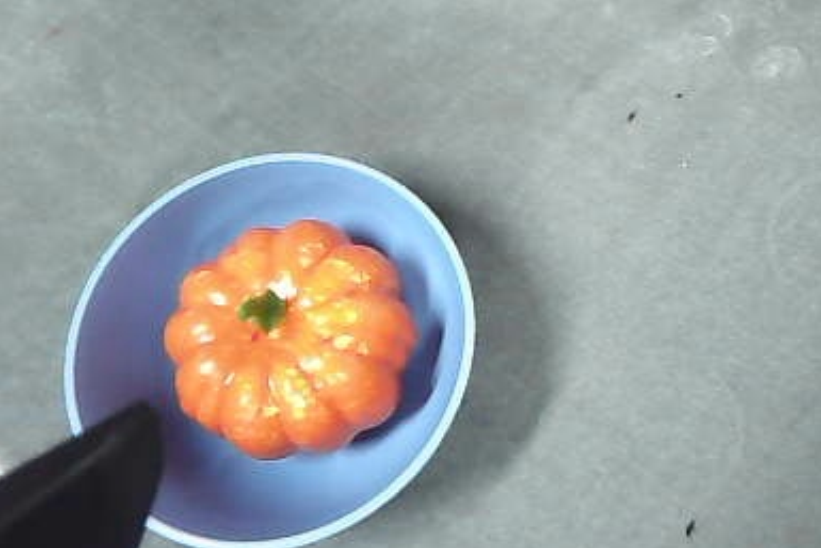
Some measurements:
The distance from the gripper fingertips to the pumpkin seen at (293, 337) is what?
20.4 centimeters
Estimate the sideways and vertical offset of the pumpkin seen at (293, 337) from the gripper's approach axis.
left: 7.1 centimeters / down: 8.4 centimeters
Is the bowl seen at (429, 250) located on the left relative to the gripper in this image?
yes
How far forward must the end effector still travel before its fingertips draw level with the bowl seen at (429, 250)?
21.0 centimeters
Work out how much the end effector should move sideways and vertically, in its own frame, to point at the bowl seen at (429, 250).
left: 2.8 centimeters / down: 6.9 centimeters
